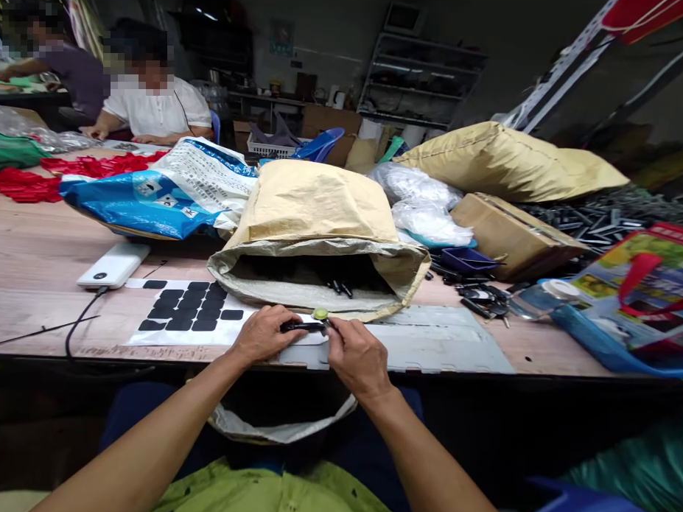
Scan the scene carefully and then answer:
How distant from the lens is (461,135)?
2.706ft

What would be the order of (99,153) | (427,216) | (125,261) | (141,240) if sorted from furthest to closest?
1. (99,153)
2. (427,216)
3. (141,240)
4. (125,261)

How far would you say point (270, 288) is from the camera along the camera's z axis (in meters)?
0.502

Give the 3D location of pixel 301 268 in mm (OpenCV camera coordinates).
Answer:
(-101, 41, 562)

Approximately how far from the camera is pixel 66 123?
1.378 meters

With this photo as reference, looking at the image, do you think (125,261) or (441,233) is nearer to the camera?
(125,261)

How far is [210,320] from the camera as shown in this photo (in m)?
0.407

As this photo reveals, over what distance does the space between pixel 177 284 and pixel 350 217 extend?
0.412 m

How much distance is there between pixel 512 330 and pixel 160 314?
0.737 meters

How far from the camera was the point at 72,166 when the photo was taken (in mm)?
697

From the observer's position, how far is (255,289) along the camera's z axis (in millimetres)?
486

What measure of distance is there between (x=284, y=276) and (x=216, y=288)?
0.150 metres

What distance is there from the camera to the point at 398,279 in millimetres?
538

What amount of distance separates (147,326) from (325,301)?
33.1 cm

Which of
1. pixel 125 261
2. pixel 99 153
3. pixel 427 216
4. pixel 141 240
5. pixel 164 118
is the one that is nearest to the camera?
pixel 125 261

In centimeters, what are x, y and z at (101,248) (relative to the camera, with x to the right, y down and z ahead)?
(-55.5, -2.3, 47.7)

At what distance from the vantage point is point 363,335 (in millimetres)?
353

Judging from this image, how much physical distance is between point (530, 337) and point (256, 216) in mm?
701

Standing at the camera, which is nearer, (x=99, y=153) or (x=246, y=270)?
(x=246, y=270)

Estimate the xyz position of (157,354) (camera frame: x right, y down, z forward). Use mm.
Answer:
(-294, 208, 343)

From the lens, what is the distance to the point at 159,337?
363 mm

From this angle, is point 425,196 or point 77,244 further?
point 425,196

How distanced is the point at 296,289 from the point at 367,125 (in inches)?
152.26
